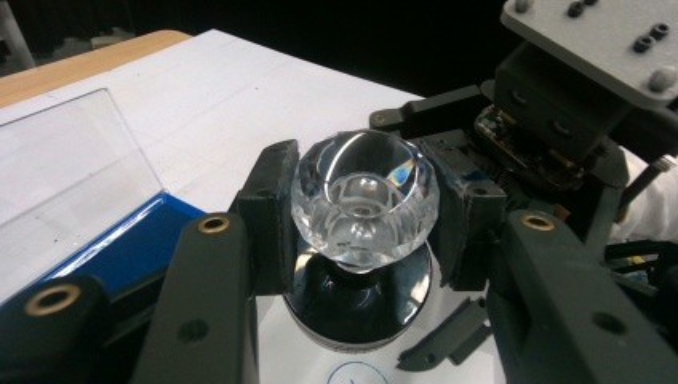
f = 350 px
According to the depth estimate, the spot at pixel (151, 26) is 1230mm from the camera.
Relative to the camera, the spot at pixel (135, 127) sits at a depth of 351mm.
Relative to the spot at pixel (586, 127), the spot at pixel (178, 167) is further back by 189mm.
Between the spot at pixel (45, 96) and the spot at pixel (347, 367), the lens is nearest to the spot at pixel (347, 367).
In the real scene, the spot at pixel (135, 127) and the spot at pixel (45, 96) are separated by 108mm, point to point.
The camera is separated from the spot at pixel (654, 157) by 156mm.
